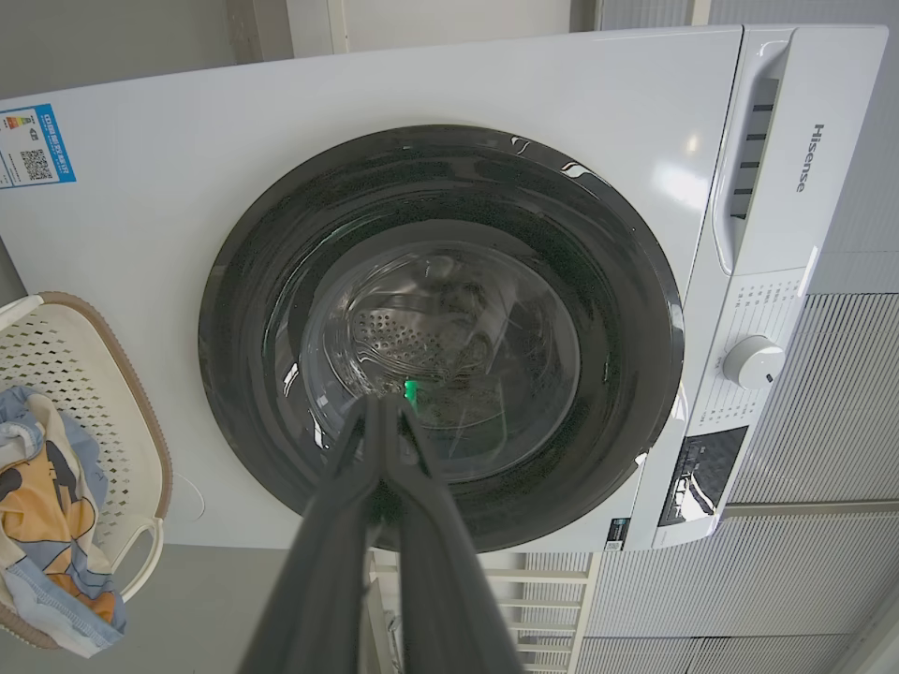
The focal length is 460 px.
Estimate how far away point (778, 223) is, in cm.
39.5
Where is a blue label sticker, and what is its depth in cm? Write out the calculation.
Location: (18, 155)
Edge pixels: (9, 109), (21, 185)
Apparent size = √((21 − 9)² + (185 − 109)²) = 77 px
Physical size ≈ 6.6 cm
Depth = focal length × physical size ÷ apparent size = 460 × 6.6 ÷ 77 = 39.4 cm
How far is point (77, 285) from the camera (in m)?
0.471
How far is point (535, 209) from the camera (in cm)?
38.6
